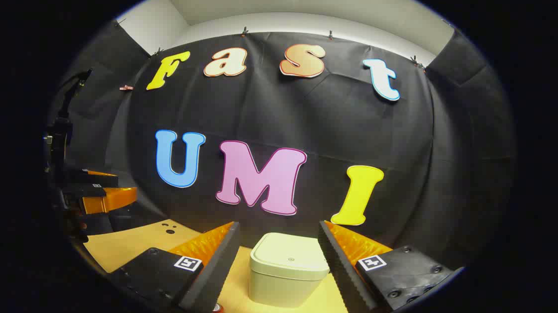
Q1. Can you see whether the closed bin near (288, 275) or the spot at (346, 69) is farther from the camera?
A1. The spot at (346, 69)

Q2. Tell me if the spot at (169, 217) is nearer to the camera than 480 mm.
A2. No

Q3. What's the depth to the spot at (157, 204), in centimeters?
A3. 75.6 cm

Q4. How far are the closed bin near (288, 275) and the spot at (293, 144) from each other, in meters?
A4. 0.497 m

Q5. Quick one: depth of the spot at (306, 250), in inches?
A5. 14.1 in

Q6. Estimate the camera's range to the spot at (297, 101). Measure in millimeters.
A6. 612 mm

